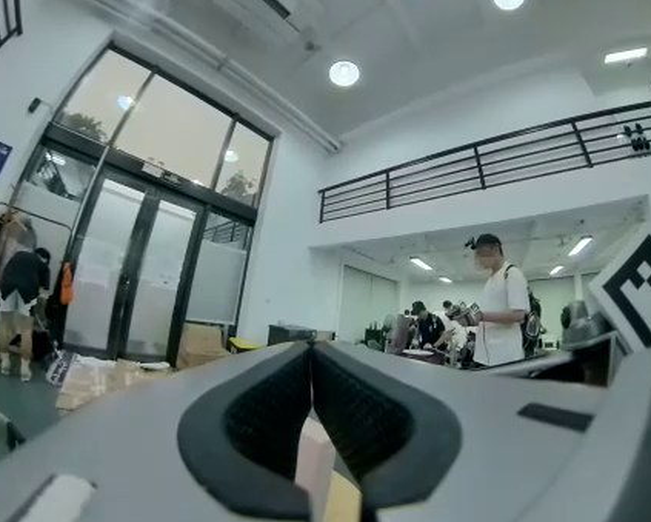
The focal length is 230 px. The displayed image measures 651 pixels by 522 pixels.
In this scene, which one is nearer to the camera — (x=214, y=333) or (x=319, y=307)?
(x=214, y=333)

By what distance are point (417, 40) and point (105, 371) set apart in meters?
6.435

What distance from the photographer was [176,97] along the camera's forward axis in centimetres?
265.6

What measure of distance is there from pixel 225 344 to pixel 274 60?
512.1 centimetres

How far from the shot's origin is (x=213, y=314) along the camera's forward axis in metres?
3.177

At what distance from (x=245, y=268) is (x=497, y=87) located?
5.045 meters

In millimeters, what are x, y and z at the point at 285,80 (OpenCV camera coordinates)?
(-742, -3542, 3710)

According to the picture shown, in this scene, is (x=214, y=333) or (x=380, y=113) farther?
(x=380, y=113)

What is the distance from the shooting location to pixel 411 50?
3015 millimetres

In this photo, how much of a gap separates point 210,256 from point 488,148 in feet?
14.040

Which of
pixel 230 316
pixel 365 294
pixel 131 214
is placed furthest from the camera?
pixel 365 294

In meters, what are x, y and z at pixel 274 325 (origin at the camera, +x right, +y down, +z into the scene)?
(-0.706, 0.928, 3.226)

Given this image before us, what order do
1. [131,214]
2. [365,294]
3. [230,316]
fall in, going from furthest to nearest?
[365,294] → [230,316] → [131,214]

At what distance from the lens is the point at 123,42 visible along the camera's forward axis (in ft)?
5.646

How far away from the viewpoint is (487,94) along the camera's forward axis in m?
2.747

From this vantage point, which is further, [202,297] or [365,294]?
[365,294]

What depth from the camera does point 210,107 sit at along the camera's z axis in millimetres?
3113

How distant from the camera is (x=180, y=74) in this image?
2.512m

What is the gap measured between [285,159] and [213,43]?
95.64 inches

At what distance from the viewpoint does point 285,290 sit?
3879 millimetres

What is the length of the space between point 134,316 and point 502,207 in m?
4.666

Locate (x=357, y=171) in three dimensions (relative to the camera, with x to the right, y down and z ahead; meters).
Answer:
(0.628, -1.663, 4.133)

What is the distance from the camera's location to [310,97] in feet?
13.841
